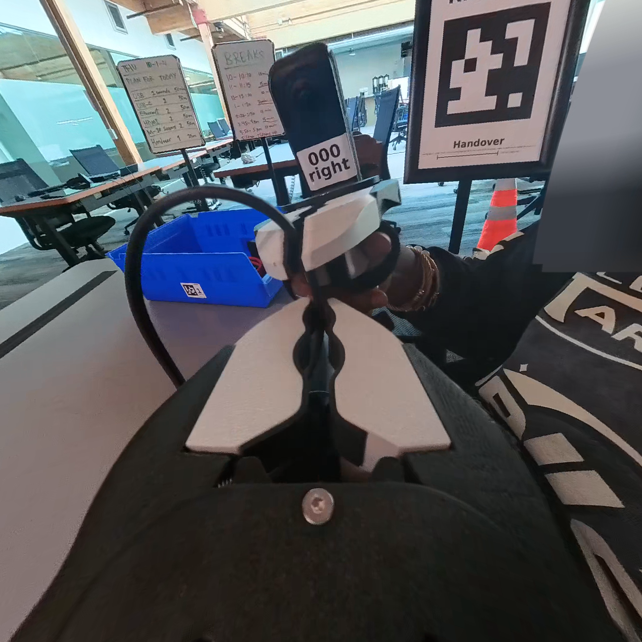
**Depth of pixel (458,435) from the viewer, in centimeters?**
6.5 cm

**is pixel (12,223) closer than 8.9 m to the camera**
yes

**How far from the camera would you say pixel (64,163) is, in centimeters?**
426.5 cm

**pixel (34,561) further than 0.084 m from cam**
yes

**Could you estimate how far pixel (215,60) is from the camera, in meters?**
1.092 m

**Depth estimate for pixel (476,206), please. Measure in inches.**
100.5 in

